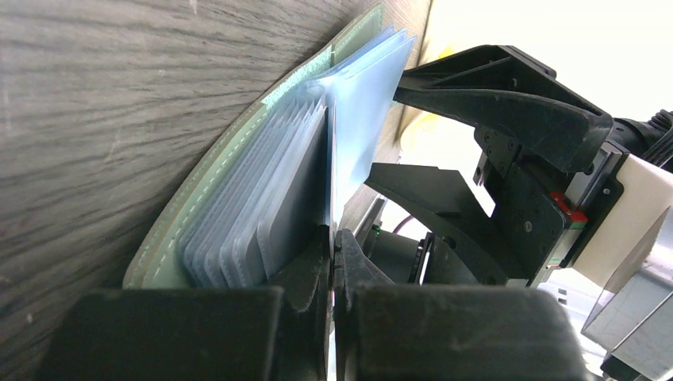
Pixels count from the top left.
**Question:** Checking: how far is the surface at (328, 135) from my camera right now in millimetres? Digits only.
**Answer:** 118

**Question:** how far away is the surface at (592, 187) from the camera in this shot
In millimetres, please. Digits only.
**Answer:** 140

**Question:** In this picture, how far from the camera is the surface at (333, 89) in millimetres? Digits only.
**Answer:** 116

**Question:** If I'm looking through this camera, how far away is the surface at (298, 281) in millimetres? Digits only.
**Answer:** 85

